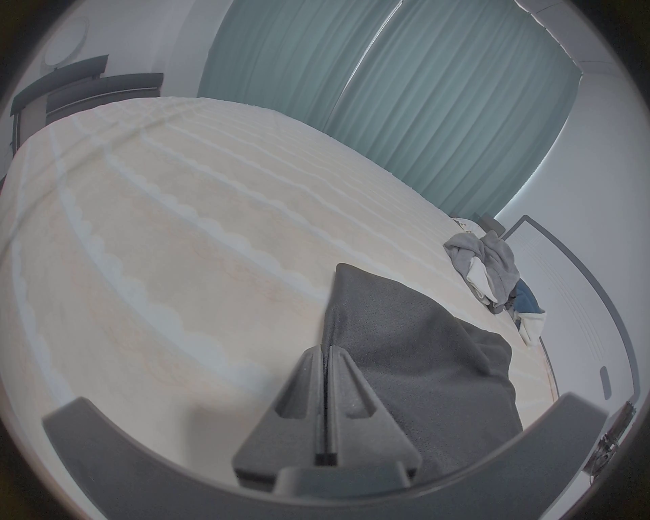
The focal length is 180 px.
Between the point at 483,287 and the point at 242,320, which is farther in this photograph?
the point at 483,287

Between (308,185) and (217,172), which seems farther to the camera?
(308,185)

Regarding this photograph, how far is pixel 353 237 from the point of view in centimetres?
22.2

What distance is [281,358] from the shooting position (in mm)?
93

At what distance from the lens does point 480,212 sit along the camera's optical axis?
49.74 inches

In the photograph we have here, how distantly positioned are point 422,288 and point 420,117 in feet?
4.912

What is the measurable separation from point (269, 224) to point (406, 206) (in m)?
0.493

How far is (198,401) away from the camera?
2.28 inches

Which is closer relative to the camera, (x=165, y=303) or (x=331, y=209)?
(x=165, y=303)

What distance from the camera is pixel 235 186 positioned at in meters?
0.183

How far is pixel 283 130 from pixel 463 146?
1.404 meters

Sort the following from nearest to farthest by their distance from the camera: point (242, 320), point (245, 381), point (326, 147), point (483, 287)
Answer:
point (245, 381) < point (242, 320) < point (483, 287) < point (326, 147)

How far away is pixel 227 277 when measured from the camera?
11.1 cm

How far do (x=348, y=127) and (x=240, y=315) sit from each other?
159.0cm

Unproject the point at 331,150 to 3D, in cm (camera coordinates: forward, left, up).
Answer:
(60.7, -2.9, 42.3)

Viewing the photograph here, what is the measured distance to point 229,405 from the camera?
0.210 feet

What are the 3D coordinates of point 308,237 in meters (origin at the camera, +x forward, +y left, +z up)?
(0.180, 0.016, 0.024)

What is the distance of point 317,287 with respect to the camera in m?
0.143

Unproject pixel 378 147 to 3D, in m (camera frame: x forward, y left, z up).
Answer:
(1.236, -0.443, 0.916)

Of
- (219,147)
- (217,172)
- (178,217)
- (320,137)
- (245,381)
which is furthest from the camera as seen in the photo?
(320,137)

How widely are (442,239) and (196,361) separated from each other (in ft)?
2.024

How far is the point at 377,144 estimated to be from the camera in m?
1.226

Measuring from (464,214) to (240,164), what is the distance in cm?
182.2
